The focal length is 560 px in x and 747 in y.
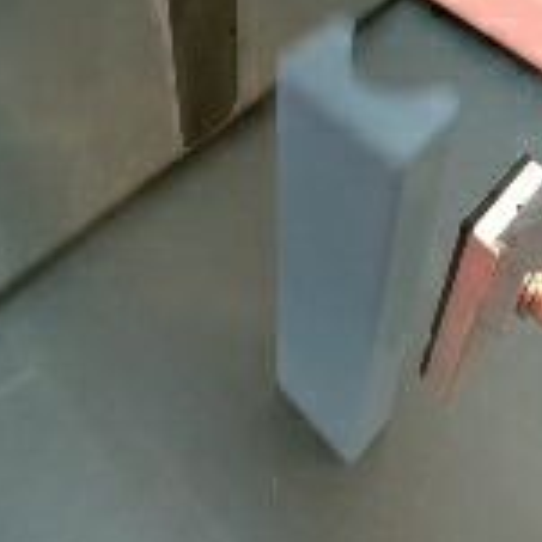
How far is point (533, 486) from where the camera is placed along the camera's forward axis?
0.614ft

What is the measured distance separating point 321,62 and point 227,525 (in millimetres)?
112

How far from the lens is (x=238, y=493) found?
0.611ft

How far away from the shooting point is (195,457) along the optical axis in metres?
0.193

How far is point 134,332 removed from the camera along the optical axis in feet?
0.727

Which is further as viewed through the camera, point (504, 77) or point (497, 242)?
point (504, 77)

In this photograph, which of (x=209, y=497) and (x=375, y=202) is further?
(x=209, y=497)

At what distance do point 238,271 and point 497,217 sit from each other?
0.467 feet

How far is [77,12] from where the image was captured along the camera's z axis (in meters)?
0.241

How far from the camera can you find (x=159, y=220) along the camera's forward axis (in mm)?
253

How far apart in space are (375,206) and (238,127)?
168 mm

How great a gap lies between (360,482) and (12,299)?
0.490 ft

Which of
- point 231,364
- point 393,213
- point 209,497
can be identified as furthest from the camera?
point 231,364

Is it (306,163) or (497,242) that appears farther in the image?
(306,163)

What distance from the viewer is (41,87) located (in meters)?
0.233

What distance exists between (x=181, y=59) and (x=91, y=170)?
0.406ft

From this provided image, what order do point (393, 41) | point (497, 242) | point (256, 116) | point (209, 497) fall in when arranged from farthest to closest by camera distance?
point (393, 41) > point (256, 116) > point (209, 497) > point (497, 242)

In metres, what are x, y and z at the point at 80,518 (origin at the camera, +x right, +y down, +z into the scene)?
(-0.063, 0.062, 0.182)

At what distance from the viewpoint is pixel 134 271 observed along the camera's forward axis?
0.238 m

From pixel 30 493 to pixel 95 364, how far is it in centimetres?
4.3

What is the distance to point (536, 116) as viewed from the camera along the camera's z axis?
292 mm

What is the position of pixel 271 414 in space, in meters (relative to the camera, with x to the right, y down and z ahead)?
(0.000, 0.039, 0.202)

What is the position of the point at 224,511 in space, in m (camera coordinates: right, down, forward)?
(-0.015, 0.060, 0.183)
